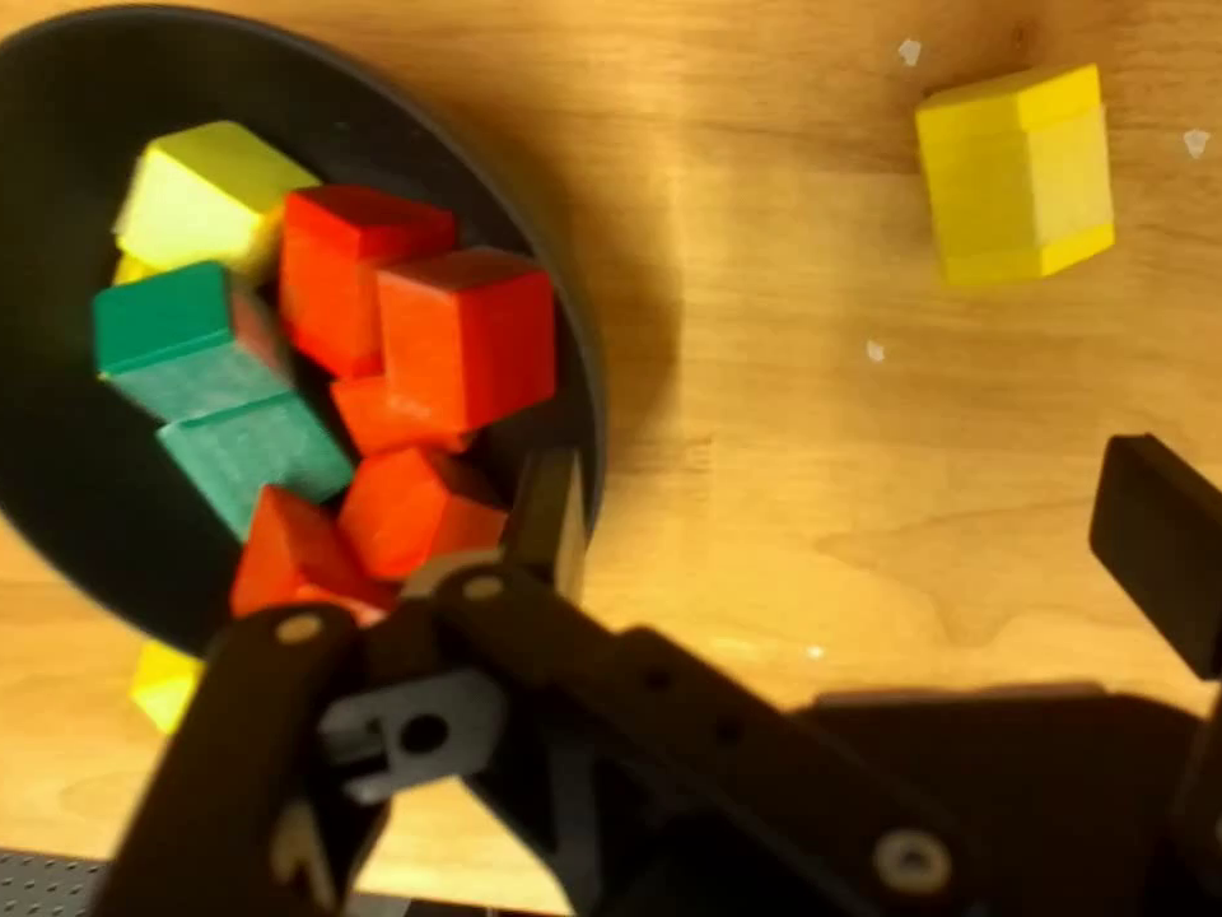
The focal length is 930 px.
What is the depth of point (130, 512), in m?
0.258
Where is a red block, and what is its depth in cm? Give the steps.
Location: (470, 339)
Edges: (463, 250), (474, 431)
Size in the image = √((474 − 463)² + (431 − 250)²) = 181 px
True size ≈ 4.6 cm
Depth = focal length × true size ÷ size in the image = 930 × 4.6 ÷ 181 = 23.6 cm
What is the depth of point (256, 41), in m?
0.216
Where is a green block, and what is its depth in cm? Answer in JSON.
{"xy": [239, 452], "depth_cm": 25.1}
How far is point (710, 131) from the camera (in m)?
0.242
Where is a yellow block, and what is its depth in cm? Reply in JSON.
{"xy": [208, 192], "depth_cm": 22.9}
